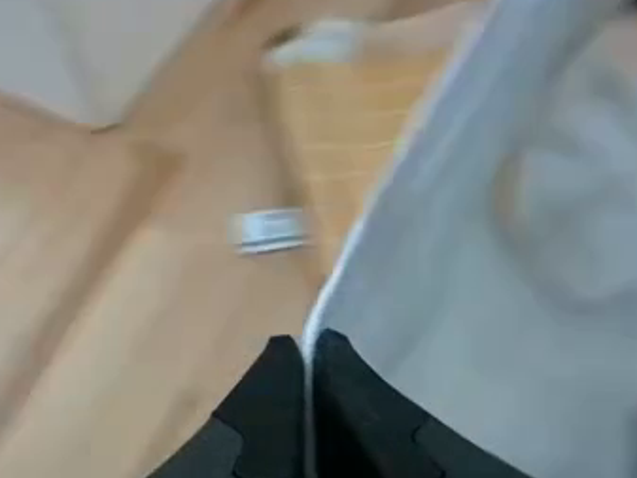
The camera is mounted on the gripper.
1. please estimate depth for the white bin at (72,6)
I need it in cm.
The depth is 40.1cm.
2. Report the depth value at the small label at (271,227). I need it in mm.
Somewhere near 481mm.
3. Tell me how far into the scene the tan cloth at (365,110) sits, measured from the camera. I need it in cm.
The tan cloth at (365,110) sits about 51.7cm away.
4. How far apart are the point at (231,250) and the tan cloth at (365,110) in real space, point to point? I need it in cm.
They're about 16.3cm apart.
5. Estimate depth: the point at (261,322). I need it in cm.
Estimated at 44.1cm.
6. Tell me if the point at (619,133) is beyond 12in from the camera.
Yes.
